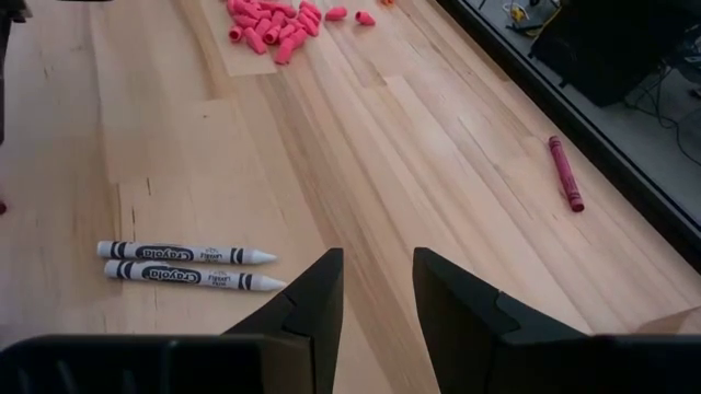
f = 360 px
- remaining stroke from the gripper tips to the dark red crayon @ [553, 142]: 9.1 inches.
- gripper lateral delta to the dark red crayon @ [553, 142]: 7.1 inches to the right.
